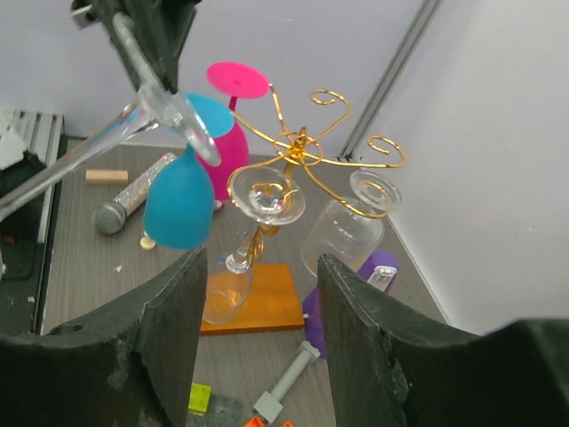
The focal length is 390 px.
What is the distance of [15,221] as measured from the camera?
1.833ft

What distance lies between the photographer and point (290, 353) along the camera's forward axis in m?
0.61

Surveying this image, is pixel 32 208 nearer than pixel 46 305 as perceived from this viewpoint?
No

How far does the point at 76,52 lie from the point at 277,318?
628 mm

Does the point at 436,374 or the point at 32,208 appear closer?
the point at 436,374

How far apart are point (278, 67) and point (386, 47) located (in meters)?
0.26

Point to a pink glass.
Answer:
(237, 80)

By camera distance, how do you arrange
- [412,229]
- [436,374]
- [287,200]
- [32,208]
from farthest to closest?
1. [412,229]
2. [32,208]
3. [287,200]
4. [436,374]

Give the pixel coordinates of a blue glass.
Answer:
(180, 205)

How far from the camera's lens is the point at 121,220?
2.079 feet

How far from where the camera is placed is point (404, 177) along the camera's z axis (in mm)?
920

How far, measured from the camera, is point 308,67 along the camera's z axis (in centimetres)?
88.4

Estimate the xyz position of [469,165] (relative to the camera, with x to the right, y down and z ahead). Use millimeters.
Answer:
(360, -94, 763)

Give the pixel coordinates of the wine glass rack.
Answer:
(300,147)

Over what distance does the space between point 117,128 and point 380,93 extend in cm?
90.2

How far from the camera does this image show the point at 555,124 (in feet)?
2.05

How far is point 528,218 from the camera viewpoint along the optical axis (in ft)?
2.16

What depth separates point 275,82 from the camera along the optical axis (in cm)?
88.9

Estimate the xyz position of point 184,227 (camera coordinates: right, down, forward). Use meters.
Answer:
(-0.116, 0.016, 0.441)
